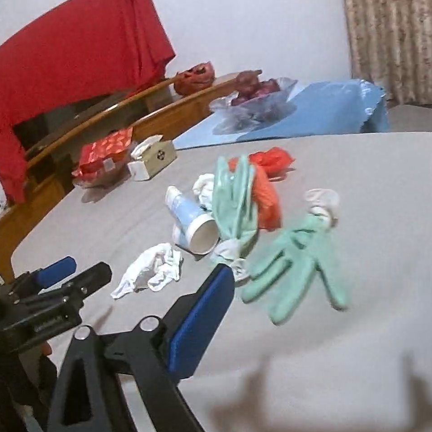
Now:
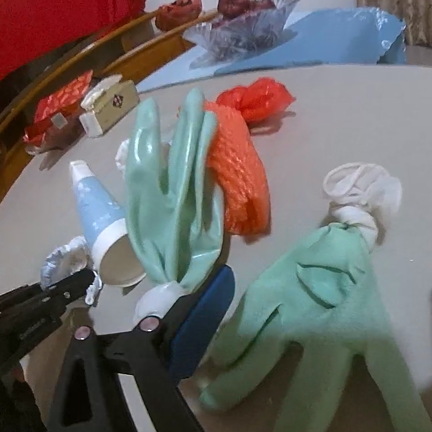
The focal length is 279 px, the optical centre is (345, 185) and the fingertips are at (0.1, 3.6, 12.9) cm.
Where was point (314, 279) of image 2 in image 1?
[299, 236]
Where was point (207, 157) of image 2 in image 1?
[251, 187]
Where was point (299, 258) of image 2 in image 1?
[293, 229]
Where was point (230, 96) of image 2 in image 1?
[255, 157]
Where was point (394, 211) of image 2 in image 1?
[335, 207]
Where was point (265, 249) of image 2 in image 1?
[278, 231]
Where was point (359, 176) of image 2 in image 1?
[321, 194]
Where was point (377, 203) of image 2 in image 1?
[328, 205]
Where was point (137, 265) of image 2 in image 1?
[215, 236]
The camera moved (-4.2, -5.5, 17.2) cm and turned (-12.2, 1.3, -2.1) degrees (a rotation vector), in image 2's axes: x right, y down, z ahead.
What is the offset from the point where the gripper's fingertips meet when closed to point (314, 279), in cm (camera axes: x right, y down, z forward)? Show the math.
In image 1: (299, 236)
Lens distortion: small
Without the rotation = (299, 236) rotated by (12.2, -1.3, 2.1) degrees = (292, 174)
Parallax in y = 174 - 279 = -105 px
Pixels from centre = 174 - 185 = -11 px
Depth = (focal length · move down - pixels from centre · move ahead) / parallax = (279 · (-5.5) - (-11) · 17.2) / (-105) = (-1534.5 - (-189.2)) / (-105) = -1345.3 / (-105) = 12.8 cm
Right of the camera ≈ -1.5 cm
Down from the camera ≈ 4.5 cm
From the fingertips = (right, down, depth) - fingertips = (-1.5, 4.5, 12.8) - (0.1, 3.6, 12.9) = (-1.6, 0.9, -0.1) cm
Between the fingers? yes
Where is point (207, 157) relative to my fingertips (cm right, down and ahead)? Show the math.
In image 1: (251, 187)
Lens distortion: too large to triangulate
Estimated depth ≈ 14.4 cm
Right of the camera ≈ -7.9 cm
Down from the camera ≈ -1.6 cm
From the fingertips = (right, down, depth) - fingertips = (-7.9, -1.6, 14.4) - (0.1, 3.6, 12.9) = (-8.0, -5.2, 1.5) cm
Between the fingers? no
